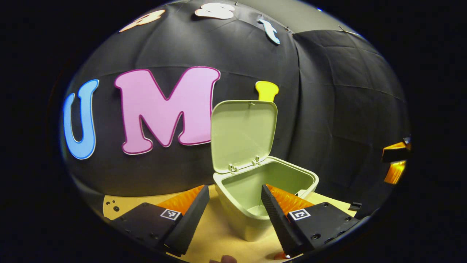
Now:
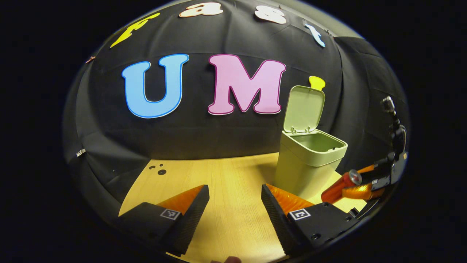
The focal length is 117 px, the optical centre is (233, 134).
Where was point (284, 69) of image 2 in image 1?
[218, 77]
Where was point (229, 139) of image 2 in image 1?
[161, 179]
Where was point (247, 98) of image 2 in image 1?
[166, 128]
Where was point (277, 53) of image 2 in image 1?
[209, 56]
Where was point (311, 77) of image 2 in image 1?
[258, 83]
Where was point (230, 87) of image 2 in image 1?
[140, 116]
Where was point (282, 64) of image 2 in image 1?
[215, 70]
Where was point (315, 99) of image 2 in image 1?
[261, 117]
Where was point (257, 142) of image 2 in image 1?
[198, 177]
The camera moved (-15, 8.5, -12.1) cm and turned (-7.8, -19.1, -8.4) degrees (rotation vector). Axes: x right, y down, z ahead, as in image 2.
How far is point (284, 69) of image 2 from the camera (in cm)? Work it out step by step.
Same point in image 1: (218, 77)
Lens distortion: too large to triangulate
Depth by eye ≈ 44.9 cm
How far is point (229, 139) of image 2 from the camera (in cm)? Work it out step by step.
Same point in image 1: (161, 179)
Lens distortion: too large to triangulate
Depth by eye ≈ 59.5 cm
